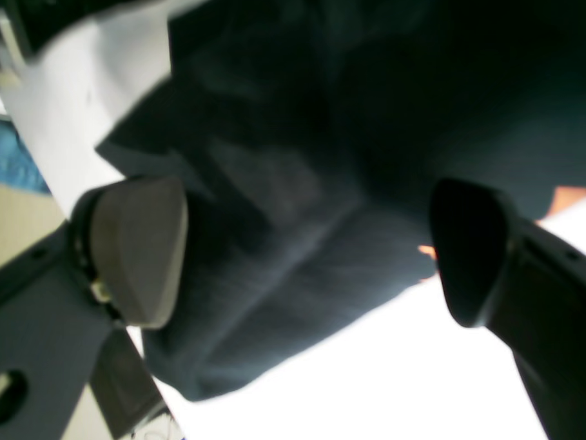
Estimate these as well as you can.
I'd like the distance from the camera to the spot at pixel (285, 383).
A: 43.2 cm B: 23.8 cm
B
depth of the spot at pixel (484, 128)
A: 15.9 cm B: 8.6 cm
A
Do you think the spot at pixel (120, 105) or the spot at pixel (28, 75) is closer to the camera?
A: the spot at pixel (28, 75) B: the spot at pixel (120, 105)
B
